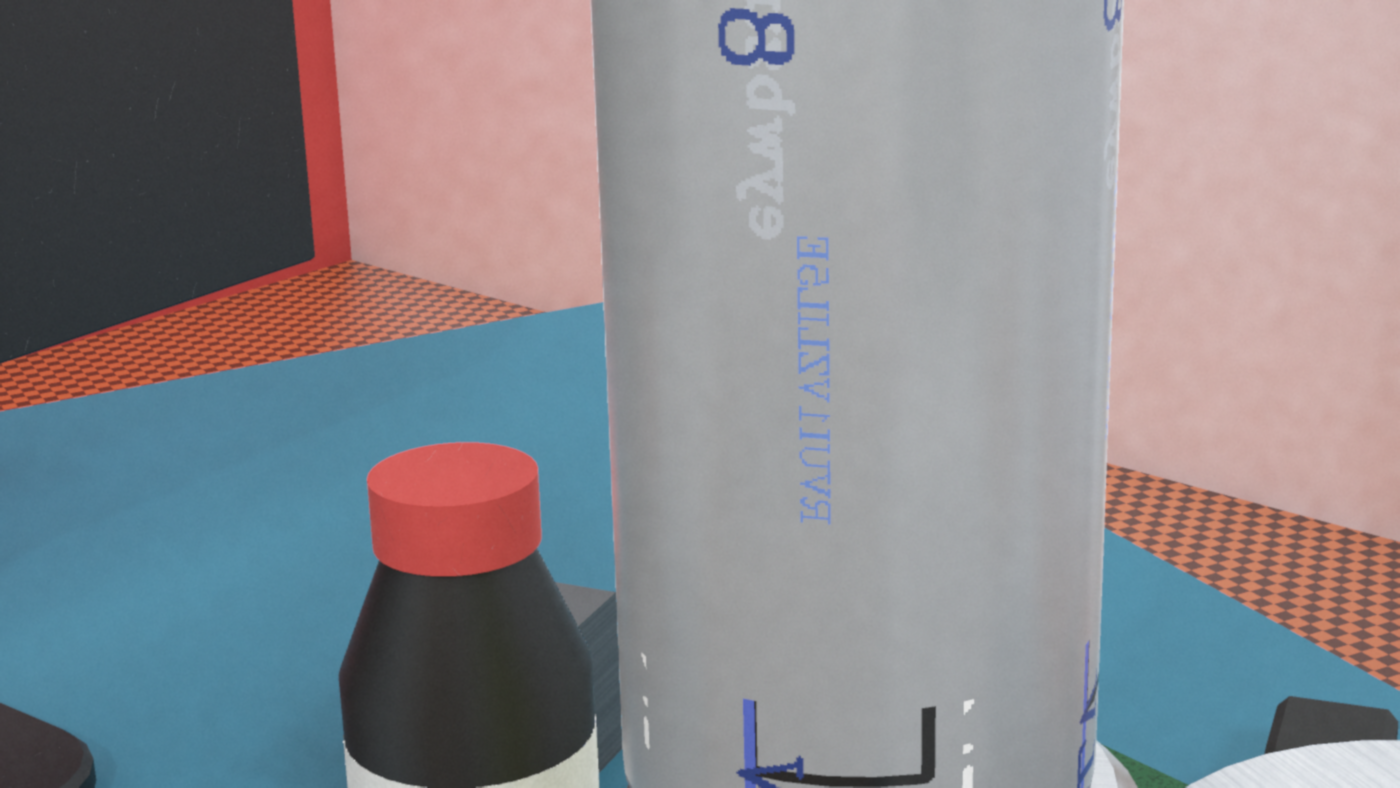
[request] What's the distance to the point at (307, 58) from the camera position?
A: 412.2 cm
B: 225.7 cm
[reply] A
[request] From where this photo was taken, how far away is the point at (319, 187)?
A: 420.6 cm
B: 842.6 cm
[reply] A
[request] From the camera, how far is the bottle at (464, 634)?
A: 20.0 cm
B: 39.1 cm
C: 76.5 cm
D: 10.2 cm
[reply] B
